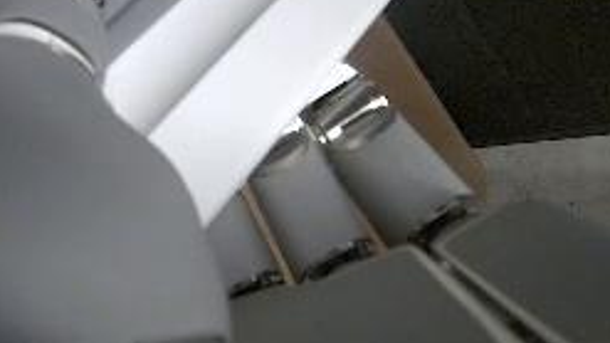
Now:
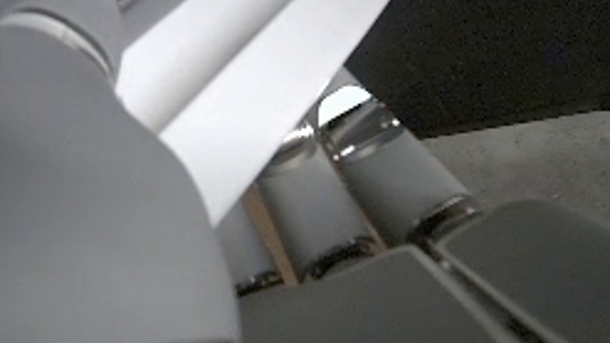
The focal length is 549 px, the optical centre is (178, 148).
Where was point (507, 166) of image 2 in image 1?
[598, 178]
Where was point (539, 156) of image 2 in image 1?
out of view
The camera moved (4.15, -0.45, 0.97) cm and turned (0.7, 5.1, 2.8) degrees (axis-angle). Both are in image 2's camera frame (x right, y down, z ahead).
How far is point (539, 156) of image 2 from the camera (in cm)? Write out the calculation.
Same point in image 1: out of view, so can't triangulate
Depth by eye ≈ 96.4 cm
